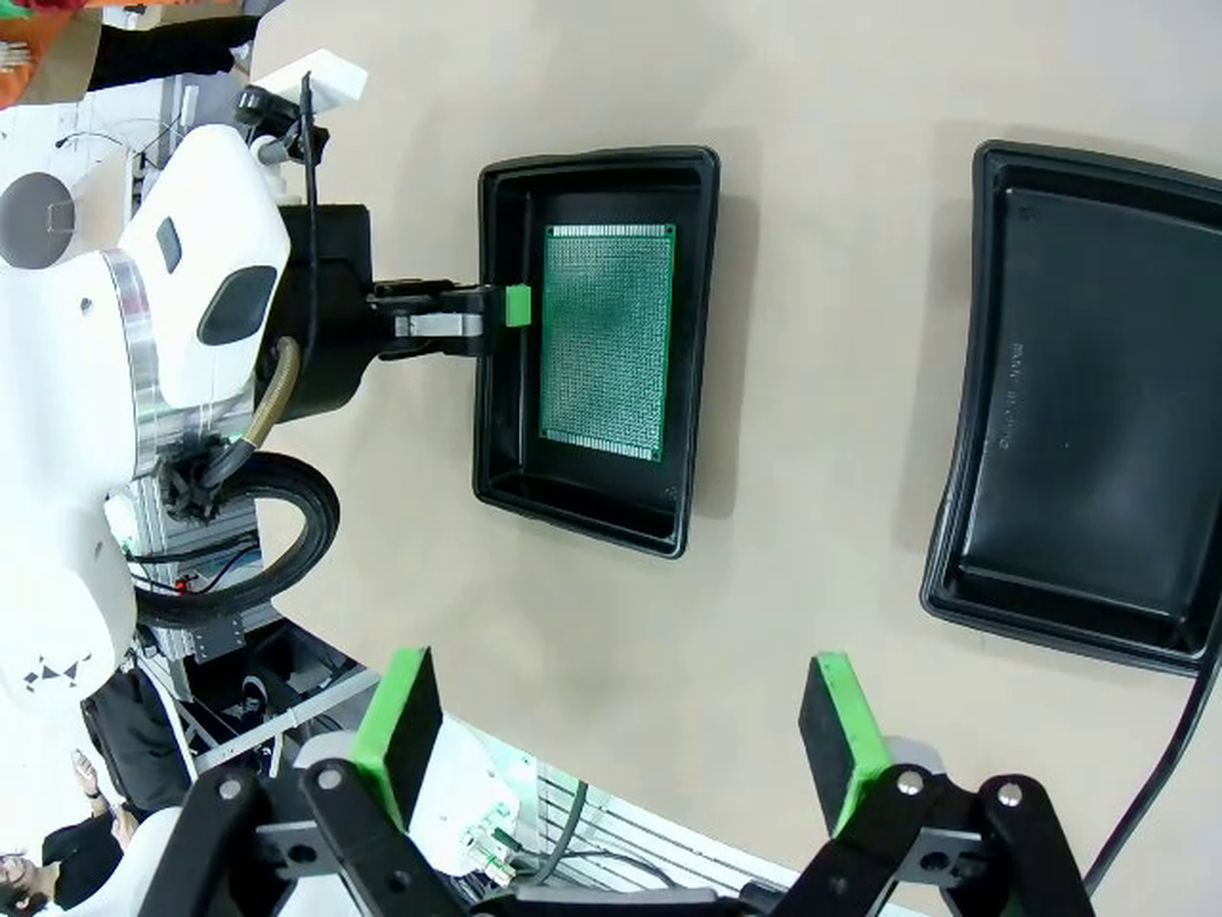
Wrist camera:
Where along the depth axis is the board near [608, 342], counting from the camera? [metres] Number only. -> 0.353
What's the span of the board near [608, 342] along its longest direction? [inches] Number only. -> 4.7
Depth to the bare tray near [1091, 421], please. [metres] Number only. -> 0.230
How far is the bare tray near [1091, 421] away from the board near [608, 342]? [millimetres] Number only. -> 238
